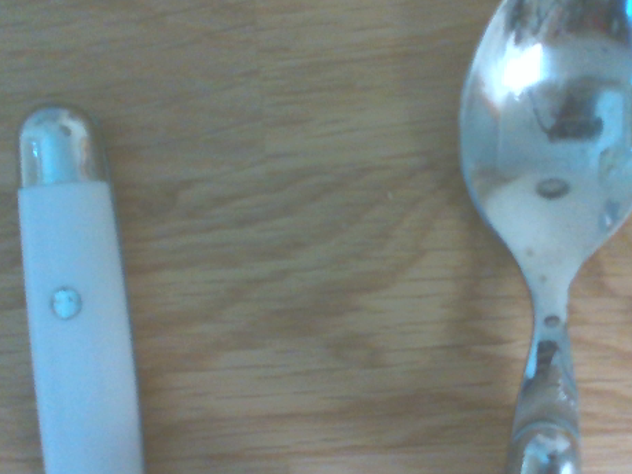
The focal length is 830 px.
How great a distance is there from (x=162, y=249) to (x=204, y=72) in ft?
0.11

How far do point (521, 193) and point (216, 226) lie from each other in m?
0.05

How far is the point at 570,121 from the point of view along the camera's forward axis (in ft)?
0.44

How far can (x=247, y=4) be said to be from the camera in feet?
0.49

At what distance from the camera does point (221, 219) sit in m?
0.15

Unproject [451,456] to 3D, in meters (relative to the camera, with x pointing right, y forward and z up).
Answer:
(0.024, 0.149, -0.039)

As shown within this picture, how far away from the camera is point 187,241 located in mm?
149

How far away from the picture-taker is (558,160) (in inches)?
5.36

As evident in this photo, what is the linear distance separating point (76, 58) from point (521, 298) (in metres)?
0.09

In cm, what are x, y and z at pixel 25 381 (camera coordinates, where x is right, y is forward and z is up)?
(-5.1, 14.8, -2.5)

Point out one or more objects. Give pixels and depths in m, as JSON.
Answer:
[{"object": "white handle", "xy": [77, 359], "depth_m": 0.135}]

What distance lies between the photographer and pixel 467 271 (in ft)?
0.49

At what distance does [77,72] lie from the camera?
0.15 m

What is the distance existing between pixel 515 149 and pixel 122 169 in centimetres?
6.8

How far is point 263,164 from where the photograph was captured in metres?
0.15
